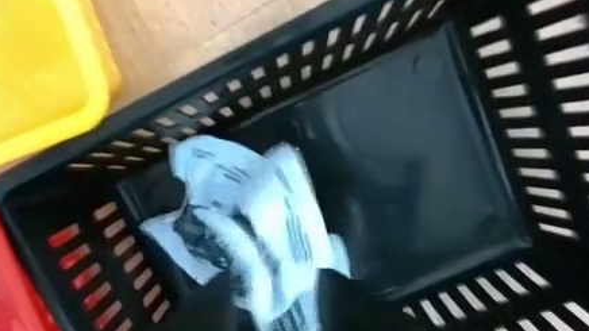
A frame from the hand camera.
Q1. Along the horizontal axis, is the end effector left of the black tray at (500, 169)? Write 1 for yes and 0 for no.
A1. 1

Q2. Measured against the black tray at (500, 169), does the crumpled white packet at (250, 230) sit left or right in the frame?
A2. Left

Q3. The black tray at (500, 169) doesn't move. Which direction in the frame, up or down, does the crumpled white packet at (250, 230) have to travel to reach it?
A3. Up

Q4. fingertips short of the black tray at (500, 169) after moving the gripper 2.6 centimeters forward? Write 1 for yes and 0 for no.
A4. 1

